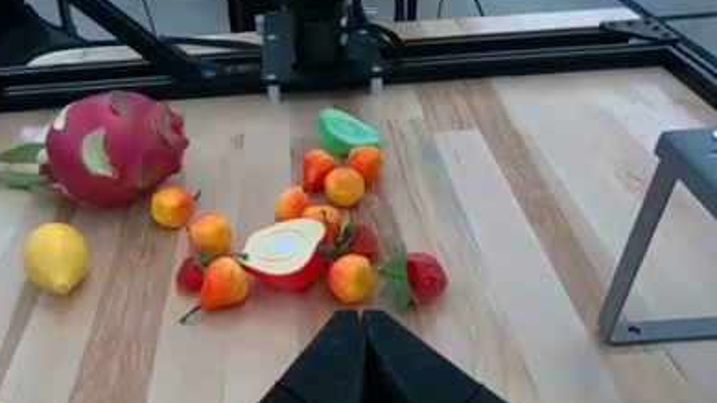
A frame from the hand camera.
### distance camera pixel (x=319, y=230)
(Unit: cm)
39.5 cm

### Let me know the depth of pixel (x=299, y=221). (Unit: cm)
40.6 cm

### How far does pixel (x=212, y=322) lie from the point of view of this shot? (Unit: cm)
37.4 cm

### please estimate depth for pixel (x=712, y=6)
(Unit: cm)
332.5 cm

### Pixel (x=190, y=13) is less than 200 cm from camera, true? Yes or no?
yes

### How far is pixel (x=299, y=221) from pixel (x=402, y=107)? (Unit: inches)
9.7 in

